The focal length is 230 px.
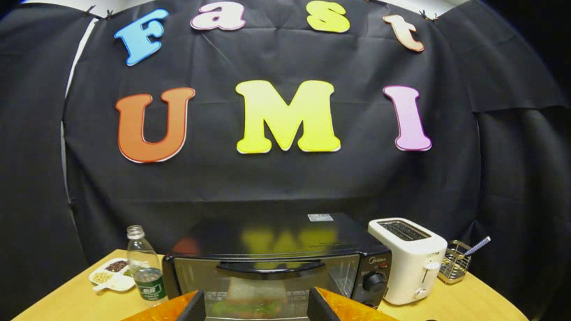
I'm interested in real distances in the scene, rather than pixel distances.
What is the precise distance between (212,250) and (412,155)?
29.05 inches

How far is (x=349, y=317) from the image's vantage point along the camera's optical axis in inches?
3.44

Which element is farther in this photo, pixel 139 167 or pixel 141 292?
pixel 139 167

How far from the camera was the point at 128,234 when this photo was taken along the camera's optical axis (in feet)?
0.883

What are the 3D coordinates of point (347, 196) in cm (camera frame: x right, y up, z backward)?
(19.8, -12.3, -68.2)

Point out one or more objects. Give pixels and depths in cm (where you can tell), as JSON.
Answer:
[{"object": "black electric oven", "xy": [332, 238], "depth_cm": 29.5}, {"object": "white divided dish", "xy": [113, 274], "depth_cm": 34.6}, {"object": "white toaster", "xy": [408, 258], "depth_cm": 30.2}, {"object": "food", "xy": [250, 305], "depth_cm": 24.7}, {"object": "plastic bottle", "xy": [146, 276], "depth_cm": 26.0}, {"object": "wire basket", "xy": [456, 262]}]

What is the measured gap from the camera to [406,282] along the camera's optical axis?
0.970ft

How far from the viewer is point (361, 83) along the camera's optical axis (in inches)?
29.84

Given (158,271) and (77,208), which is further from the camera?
(77,208)

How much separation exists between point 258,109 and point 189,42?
1.427ft

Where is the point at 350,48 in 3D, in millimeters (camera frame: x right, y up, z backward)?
(273, 530, -780)

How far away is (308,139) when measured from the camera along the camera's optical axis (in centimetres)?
71.2

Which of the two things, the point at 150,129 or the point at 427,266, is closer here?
the point at 427,266

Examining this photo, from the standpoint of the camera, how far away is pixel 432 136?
72.8 cm

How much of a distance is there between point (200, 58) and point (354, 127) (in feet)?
1.982

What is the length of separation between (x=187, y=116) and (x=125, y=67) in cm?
41.0

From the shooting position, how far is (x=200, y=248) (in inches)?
10.18

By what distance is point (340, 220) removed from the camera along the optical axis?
378 millimetres
